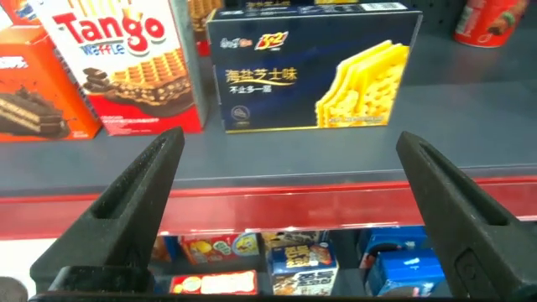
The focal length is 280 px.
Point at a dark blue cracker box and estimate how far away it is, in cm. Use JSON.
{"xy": [310, 59], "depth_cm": 20.9}
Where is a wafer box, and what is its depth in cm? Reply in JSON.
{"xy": [116, 38], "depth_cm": 18.7}
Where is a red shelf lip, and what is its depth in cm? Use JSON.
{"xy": [364, 205], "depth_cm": 21.3}
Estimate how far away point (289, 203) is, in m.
0.212
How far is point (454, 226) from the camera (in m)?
0.087
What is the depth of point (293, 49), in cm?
20.3
